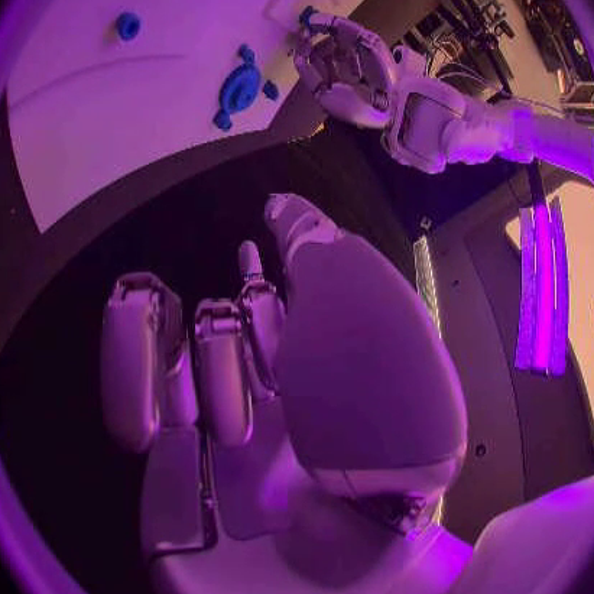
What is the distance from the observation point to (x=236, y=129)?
272 mm

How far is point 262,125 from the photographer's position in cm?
32.6

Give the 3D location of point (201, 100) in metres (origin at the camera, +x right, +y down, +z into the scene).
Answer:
(-0.113, -0.179, 0.164)

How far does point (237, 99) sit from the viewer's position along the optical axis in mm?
187

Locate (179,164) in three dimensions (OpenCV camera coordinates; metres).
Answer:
(-0.178, -0.156, 0.235)

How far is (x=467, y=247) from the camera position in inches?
63.94

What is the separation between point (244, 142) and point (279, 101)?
0.097 m

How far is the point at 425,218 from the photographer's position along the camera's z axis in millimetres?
2263

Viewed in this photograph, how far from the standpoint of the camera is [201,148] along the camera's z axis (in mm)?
250

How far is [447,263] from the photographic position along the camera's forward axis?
179.5 centimetres

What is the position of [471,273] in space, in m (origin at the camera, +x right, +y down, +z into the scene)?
(1.733, -0.153, 1.456)

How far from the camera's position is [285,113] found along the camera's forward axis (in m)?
0.370

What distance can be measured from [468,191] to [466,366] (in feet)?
6.141

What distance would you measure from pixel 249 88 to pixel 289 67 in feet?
0.333

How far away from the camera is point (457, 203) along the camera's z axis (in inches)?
76.01
